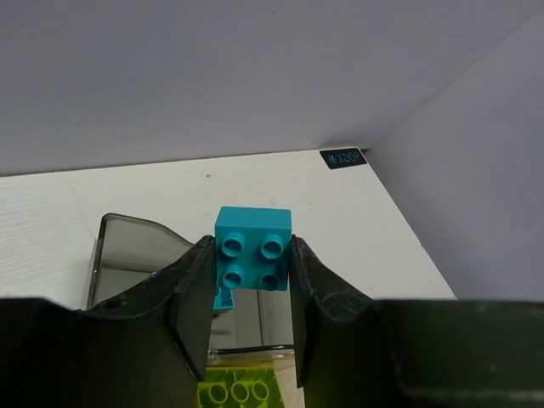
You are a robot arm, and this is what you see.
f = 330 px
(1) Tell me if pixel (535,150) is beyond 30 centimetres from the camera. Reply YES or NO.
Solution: YES
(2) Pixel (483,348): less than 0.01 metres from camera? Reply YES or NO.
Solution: NO
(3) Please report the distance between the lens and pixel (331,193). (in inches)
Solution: About 18.4 inches
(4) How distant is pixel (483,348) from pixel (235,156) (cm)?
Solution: About 38.2 centimetres
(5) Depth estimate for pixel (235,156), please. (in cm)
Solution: About 40.1 centimetres
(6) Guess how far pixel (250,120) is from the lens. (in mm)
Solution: About 349 millimetres
